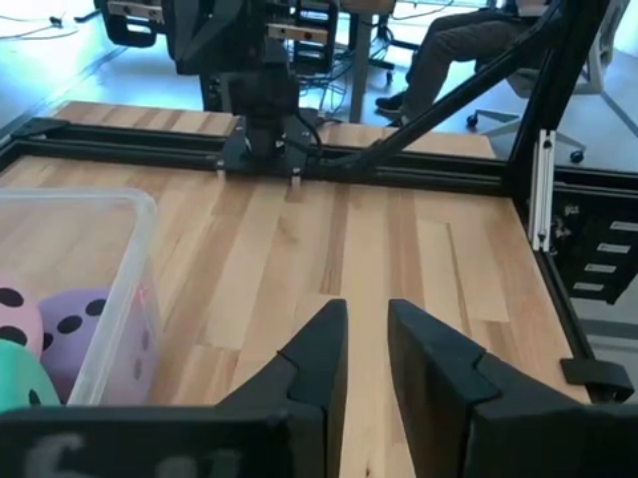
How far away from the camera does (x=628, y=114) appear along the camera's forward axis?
2.882 meters

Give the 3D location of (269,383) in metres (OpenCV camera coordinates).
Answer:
(-0.007, 0.021, 0.064)

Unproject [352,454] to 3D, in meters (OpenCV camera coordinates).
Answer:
(0.027, 0.169, 0.333)

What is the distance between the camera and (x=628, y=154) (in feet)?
8.002

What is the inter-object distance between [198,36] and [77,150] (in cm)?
44.2

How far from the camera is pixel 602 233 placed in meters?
0.614

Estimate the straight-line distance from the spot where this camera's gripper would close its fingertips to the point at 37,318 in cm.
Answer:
26.7

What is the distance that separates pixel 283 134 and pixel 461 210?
0.883ft

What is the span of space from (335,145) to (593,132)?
2676mm

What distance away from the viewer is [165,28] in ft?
1.069

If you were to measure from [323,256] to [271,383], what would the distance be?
0.441 metres

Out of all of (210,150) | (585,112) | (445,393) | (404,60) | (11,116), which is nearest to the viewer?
(445,393)

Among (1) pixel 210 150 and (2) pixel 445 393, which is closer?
(2) pixel 445 393

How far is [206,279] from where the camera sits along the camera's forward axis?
1.546ft

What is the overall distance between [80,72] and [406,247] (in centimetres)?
334.9

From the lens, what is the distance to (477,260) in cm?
50.6

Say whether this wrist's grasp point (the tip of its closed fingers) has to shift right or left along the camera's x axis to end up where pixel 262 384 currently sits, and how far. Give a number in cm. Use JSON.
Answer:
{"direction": "left", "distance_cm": 2.2}

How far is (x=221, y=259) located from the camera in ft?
1.626

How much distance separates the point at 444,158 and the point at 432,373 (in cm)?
61.3

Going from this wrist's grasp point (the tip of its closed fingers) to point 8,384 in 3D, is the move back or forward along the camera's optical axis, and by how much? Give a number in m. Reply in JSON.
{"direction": "forward", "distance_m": 0.093}

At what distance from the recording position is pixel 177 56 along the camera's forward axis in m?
0.284

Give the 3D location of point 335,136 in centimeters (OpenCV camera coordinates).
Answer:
(2.8, -17.3, 72.5)

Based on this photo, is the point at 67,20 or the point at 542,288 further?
the point at 67,20

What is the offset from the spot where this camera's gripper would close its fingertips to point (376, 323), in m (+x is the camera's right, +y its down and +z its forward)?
(0.045, 0.065, 0.323)

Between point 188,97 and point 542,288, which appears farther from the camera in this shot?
point 188,97

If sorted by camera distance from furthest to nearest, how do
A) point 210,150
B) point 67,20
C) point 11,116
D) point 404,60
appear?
1. point 67,20
2. point 404,60
3. point 11,116
4. point 210,150

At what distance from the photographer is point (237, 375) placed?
38.4 cm
